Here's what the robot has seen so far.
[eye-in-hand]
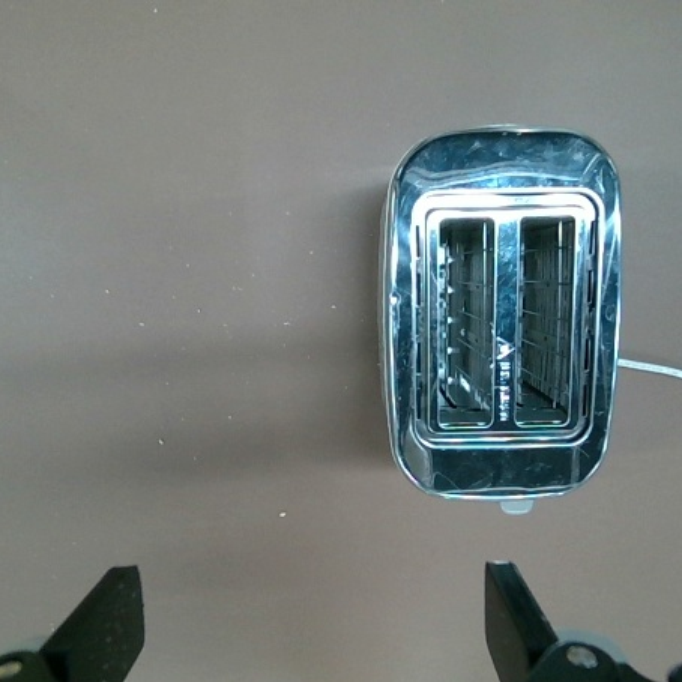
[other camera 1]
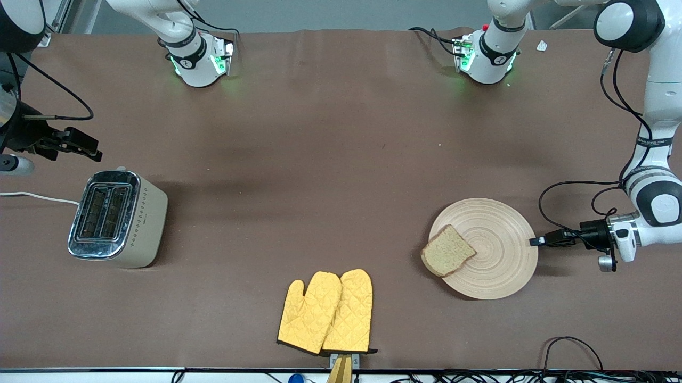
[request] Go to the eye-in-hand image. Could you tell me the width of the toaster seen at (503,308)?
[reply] 15.6 cm
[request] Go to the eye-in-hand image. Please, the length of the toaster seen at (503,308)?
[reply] 24.7 cm
